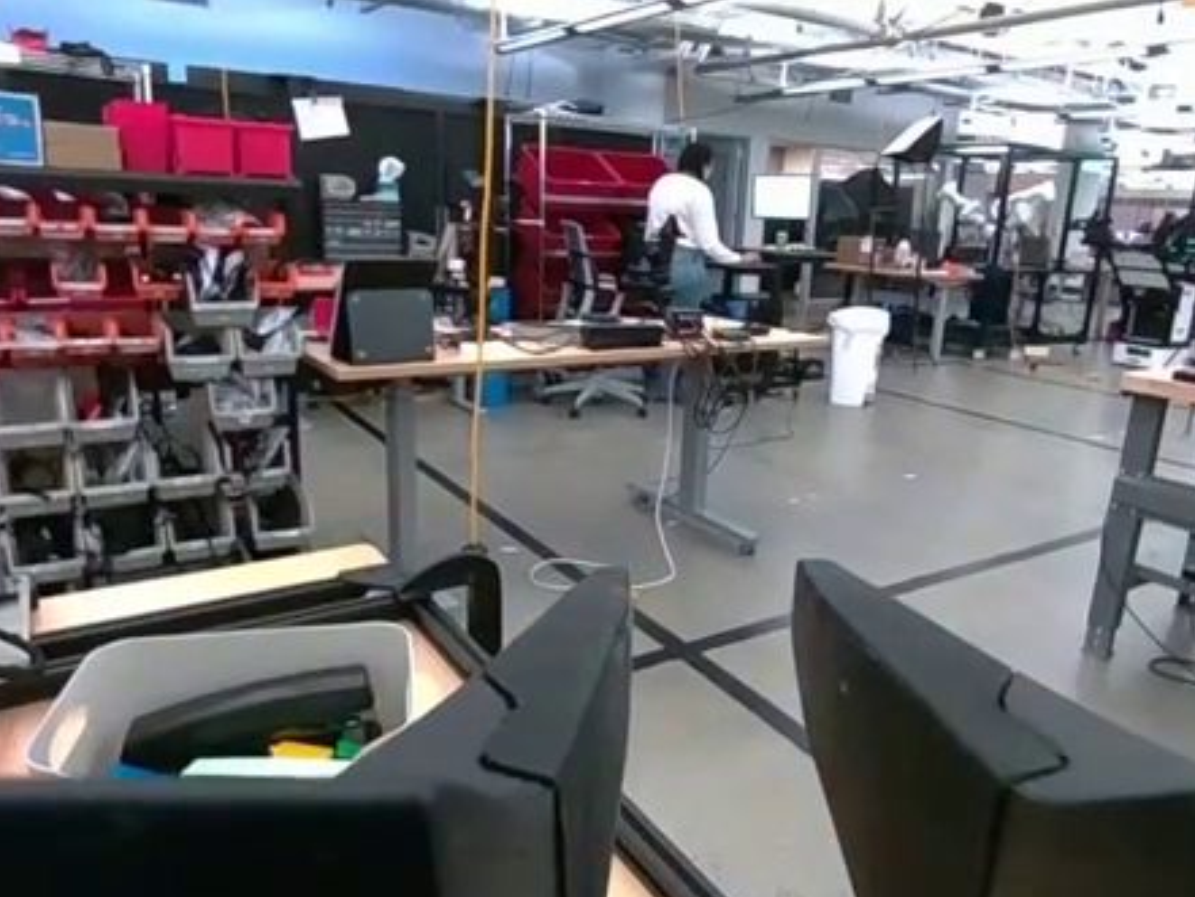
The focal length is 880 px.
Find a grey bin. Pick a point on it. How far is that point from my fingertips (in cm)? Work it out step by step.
Where the fingertips would meet: at (709, 594), depth ≈ 10.9 cm
Grey bin: at (20, 391), depth ≈ 199.0 cm
Ahead = object depth − fingertip depth = 199.0 − 10.9 = 188.1 cm
Right of the fingertips ≈ -139.7 cm
Down from the fingertips ≈ -14.2 cm
Total distance = √(ahead² + right² + down²) = √(188.1² + (-139.7)² + (-14.2)²) = 234.7 cm
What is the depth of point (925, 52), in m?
5.731
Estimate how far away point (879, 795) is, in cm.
7.8
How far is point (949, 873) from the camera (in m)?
0.065
